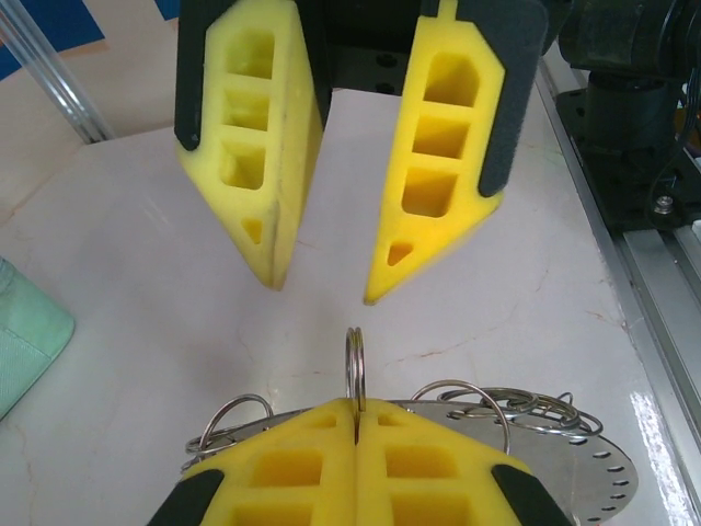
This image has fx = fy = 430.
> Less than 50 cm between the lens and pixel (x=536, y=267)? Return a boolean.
true
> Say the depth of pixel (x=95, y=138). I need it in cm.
78.2 cm
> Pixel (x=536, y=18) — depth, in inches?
3.4 in
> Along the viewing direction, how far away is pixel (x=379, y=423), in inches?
3.2 in
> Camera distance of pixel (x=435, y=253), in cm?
9.6 cm
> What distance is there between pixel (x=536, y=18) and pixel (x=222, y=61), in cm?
6.5 cm
